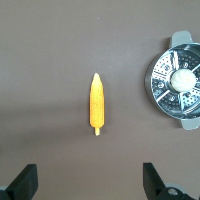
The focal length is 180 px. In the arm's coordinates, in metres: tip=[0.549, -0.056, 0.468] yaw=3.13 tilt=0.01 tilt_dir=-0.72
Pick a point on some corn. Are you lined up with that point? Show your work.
Corn: at (97, 107)
Spot straight below the gripper: (99, 104)
Offset right in the image ~ -0.005 m
Offset up in the image ~ -0.008 m
Image right, in the arm's axes = (cos(yaw), sin(yaw)) = (cos(3.13), sin(3.13)) = (-1.000, 0.012)
Image up, in the arm's axes = (-sin(yaw), cos(yaw)) = (-0.012, -1.000)
Move = offset right * image right + offset up * image up = -0.005 * (-1.000, 0.012) + (-0.008) * (-0.012, -1.000) = (0.005, 0.008) m
New position = tip + move = (0.549, -0.056) + (0.005, 0.008) = (0.554, -0.048) m
Length of the move = sqrt(0.005**2 + 0.008**2) = 0.009 m
Lined up (within 0.02 m)? 0.009 < 0.02, so yes
